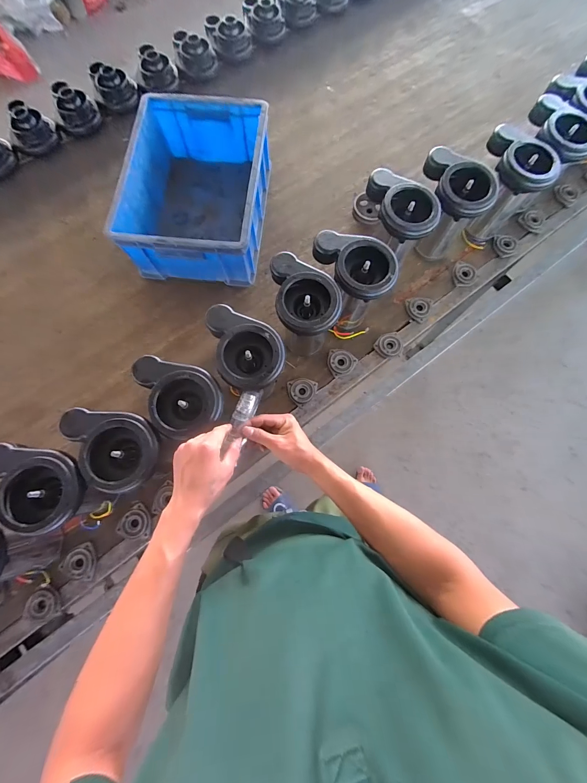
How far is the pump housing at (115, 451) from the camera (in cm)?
50.5
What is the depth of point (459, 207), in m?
0.653
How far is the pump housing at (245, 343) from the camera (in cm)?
56.2
